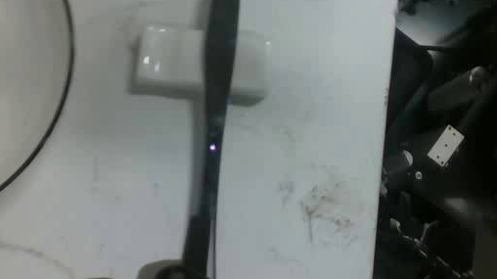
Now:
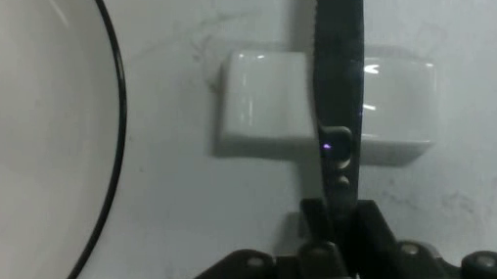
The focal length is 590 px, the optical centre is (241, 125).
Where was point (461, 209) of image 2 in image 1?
[283, 134]
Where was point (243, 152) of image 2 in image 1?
[149, 91]
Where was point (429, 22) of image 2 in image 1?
[274, 17]
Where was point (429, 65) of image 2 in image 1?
[267, 42]
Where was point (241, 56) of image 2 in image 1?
[150, 28]
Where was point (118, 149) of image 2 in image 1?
[67, 81]
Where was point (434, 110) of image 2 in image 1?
[269, 71]
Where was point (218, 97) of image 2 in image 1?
[135, 55]
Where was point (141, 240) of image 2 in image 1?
[79, 143]
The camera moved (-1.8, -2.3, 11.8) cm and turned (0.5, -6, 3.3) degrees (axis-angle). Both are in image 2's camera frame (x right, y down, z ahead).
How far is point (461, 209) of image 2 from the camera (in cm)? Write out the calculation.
Match in image 1: (283, 134)
Lens distortion: small
With the camera's turn undone = (283, 134) rotated by (-0.5, 6, -3.3) degrees = (346, 135)
Parallax in x = 346 − 461 = -115 px
Pixels from centre = 346 − 241 = 105 px
Depth = (focal length × move right − pixels from centre × move ahead) / parallax = (590 × (-1.8) − 105 × 11.8) / (-115) = (-1062 − 1239) / (-115) = -2301 / (-115) = 20.0 cm
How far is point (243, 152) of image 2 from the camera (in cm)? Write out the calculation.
Match in image 1: (149, 91)
Lens distortion: small
With the camera's turn undone = (149, 91) rotated by (-0.5, 6, -3.3) degrees = (210, 100)
Parallax in y = 100 − 152 = -52 px
Pixels from centre = 100 − 125 = -25 px
Depth = (focal length × move down − pixels from centre × move ahead) / parallax = (590 × (-2.3) − (-25) × 11.8) / (-52) = (-1357 − (-295)) / (-52) = -1062 / (-52) = 20.4 cm
